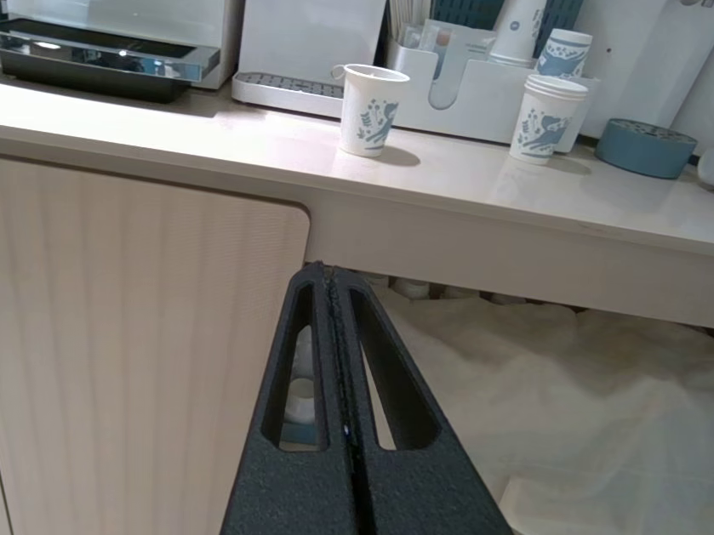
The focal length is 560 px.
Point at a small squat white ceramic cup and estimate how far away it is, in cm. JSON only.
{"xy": [553, 97], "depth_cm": 68.5}
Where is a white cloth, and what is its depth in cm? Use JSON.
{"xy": [591, 396], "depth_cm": 84.5}
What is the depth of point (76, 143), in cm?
56.7
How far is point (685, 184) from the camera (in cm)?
76.7
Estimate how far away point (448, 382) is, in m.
0.86
